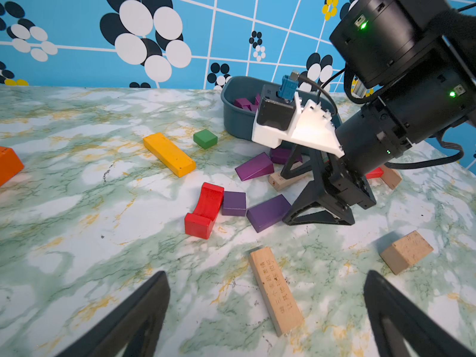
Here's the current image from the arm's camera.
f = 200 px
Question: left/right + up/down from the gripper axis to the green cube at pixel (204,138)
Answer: 10.1 centimetres left, 2.9 centimetres down

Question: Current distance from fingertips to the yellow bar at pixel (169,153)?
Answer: 26.4 centimetres

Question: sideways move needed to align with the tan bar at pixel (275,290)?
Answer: 1.3 centimetres right

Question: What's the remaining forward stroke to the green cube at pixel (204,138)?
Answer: 27.4 centimetres

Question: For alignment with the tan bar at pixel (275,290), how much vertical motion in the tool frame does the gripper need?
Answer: 10.8 centimetres down

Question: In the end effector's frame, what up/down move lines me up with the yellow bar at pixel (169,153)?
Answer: 3.2 centimetres down

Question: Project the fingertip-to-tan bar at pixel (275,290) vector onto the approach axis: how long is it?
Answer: 6.6 centimetres

